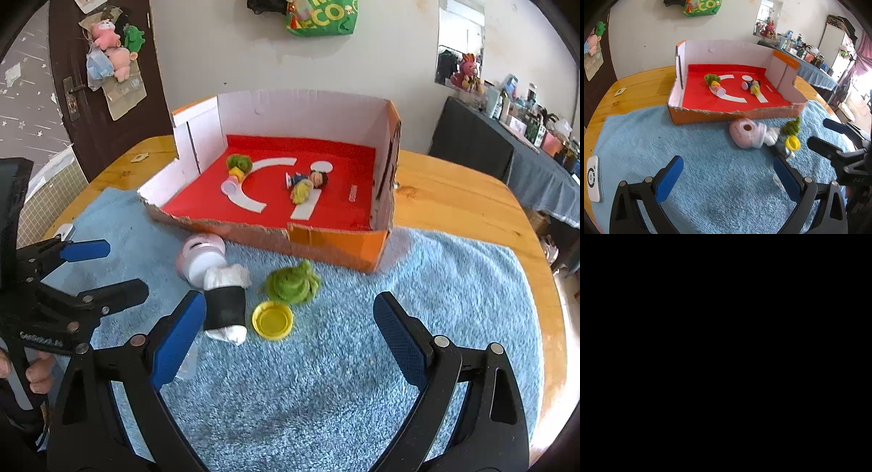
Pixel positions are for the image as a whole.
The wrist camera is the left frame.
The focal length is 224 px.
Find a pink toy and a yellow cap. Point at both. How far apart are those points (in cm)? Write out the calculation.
Pink toy: at (199, 256), depth: about 17.1 cm
Yellow cap: at (272, 320), depth: about 16.3 cm
Gap across the image: about 7.7 cm
Depth gap = 17.1 - 16.3 = 0.8 cm
Distance = sqrt(gap across the image^2 + depth gap^2) = sqrt(7.7^2 + 0.8^2) = 7.7 cm
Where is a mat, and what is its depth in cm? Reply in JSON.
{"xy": [362, 380], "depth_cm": 12.6}
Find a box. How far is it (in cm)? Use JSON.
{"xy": [336, 243], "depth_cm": 16.3}
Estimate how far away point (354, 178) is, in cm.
29.2
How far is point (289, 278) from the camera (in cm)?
15.3
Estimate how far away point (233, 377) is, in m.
0.135
